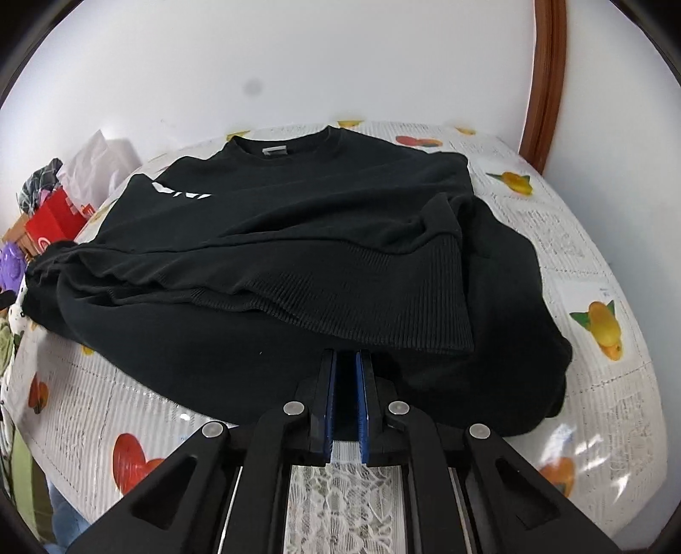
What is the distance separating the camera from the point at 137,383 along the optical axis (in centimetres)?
12.8

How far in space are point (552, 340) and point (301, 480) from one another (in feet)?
0.517

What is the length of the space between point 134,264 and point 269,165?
0.701 feet

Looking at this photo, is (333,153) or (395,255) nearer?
(395,255)

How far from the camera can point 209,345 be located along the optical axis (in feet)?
0.457

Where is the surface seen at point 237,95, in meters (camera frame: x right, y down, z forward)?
(-0.225, -0.415, 0.421)

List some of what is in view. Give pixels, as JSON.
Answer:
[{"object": "sweatshirt", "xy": [298, 256]}, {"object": "tablecloth", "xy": [596, 264]}]

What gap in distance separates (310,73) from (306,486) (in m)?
0.595

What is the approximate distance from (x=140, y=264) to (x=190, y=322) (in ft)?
0.345

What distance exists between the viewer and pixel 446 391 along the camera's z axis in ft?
0.401

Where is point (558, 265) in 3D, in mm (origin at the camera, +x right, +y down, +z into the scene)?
(214, -26, 202)

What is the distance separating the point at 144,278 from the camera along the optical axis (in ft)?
0.575

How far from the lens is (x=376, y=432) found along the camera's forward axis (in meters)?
0.072

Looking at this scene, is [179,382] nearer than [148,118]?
Yes

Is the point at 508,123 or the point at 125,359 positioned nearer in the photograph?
the point at 125,359

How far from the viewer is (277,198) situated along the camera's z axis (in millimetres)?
243

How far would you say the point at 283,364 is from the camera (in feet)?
0.443

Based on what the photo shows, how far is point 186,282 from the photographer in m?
0.165
